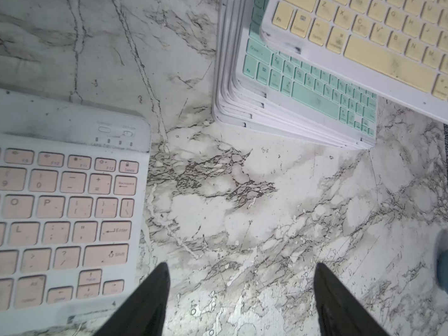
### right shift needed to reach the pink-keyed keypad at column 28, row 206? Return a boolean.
false

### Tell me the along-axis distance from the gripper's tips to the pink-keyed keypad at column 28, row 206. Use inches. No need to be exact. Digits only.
2

